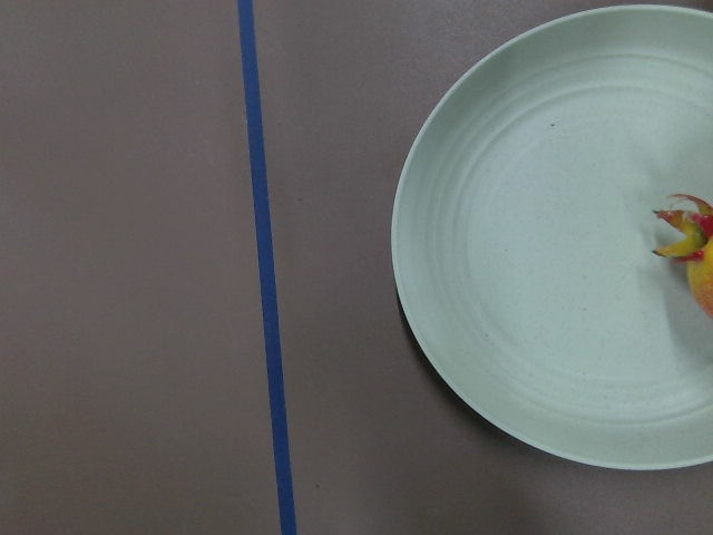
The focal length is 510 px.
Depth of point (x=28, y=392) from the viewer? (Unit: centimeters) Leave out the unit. 35.6
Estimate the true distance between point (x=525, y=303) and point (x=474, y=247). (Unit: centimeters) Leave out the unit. 4.2
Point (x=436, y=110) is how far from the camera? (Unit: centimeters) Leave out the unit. 27.2
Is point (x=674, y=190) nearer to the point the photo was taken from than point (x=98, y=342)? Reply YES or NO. YES.
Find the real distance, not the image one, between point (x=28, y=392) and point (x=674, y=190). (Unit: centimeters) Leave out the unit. 42.6
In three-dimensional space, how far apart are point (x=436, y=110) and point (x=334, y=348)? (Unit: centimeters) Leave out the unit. 14.9
